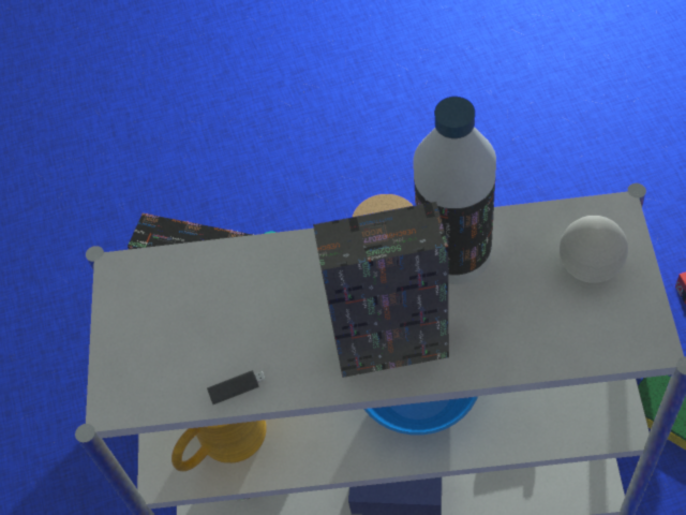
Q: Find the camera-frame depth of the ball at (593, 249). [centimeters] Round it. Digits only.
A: 88
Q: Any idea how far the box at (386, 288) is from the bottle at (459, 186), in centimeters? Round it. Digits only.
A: 10
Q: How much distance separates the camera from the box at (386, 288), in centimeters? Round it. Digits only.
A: 79
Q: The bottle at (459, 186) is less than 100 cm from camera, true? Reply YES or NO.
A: YES
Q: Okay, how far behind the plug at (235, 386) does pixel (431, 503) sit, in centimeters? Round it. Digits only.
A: 26
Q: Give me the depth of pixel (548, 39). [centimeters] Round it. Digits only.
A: 180
